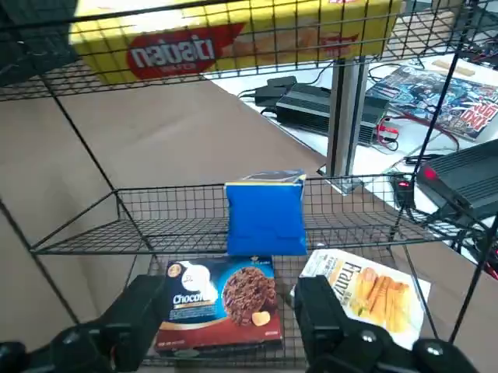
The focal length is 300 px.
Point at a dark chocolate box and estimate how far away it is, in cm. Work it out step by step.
Location: (222, 302)
Endpoints: (211, 258), (219, 354)
Apparent size = sqrt((219 - 211)^2 + (354 - 258)^2) = 96 px
Real size: about 12.6 cm
Depth = focal length * real size / apparent size = 300 * 12.6 / 96 = 39.4 cm
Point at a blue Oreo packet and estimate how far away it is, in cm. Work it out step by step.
Location: (265, 200)
Endpoints: (229, 213), (302, 212)
Apparent size = sqrt((302 - 229)^2 + (213 - 212)^2) = 73 px
Real size: about 5.2 cm
Depth = focal length * real size / apparent size = 300 * 5.2 / 73 = 21.4 cm
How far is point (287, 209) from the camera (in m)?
0.213
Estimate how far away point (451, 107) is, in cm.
72.0
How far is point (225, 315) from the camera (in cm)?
38.2
